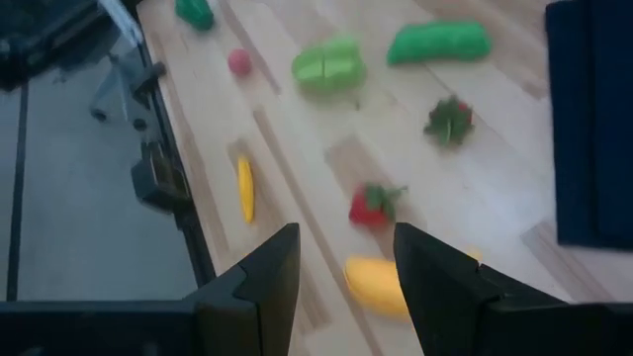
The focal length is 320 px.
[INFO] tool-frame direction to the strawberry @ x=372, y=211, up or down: down
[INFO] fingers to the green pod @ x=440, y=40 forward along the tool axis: 0.228 meters
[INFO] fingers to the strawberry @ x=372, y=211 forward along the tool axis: 0.122 meters
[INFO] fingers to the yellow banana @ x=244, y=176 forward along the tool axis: 0.205 meters
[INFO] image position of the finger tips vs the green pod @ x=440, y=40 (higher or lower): lower
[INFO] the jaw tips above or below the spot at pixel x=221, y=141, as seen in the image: below
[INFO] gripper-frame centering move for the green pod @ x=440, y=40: 0.102 meters right, then 0.073 meters up
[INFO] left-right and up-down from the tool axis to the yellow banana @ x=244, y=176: 0.084 meters left, then 0.054 meters down
